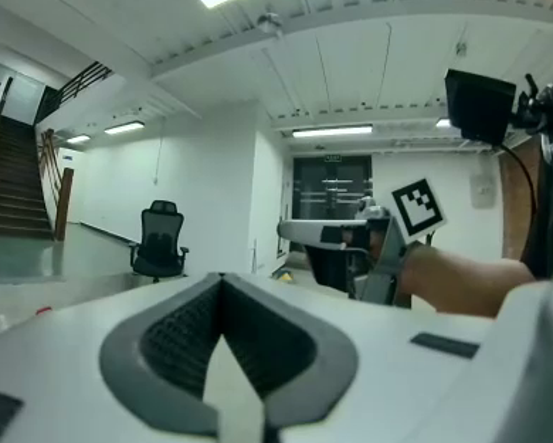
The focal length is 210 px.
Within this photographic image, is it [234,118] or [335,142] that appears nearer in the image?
[234,118]

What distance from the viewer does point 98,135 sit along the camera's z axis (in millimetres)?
4071

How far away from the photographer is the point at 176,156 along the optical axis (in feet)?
10.808

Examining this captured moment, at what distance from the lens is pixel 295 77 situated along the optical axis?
2352 mm

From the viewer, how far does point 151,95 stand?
2.564 m

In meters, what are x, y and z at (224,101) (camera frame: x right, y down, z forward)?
(-0.752, -1.858, 2.923)

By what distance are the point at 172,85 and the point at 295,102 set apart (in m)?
1.875

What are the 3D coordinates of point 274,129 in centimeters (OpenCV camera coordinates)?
(0.8, -164.6, 370.0)

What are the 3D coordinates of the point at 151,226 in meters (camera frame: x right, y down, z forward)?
(-1.458, 0.112, 2.280)

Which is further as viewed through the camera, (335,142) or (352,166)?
(352,166)

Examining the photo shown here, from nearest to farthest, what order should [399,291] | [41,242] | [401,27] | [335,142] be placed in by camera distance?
1. [399,291]
2. [401,27]
3. [41,242]
4. [335,142]

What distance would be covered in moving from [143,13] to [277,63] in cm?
154.3

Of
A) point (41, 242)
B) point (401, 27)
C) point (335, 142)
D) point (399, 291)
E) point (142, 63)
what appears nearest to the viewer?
point (399, 291)

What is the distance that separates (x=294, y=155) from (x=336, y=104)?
2187 millimetres

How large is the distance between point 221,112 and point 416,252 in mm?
3454

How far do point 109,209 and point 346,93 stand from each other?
5.072 m

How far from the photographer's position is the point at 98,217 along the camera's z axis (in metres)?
3.962

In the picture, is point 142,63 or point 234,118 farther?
point 234,118

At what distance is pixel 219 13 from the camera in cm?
127.9

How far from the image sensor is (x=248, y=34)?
1516 mm

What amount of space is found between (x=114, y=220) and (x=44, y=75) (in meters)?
6.393

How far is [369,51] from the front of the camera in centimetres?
184.4

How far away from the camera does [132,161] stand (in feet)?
11.968
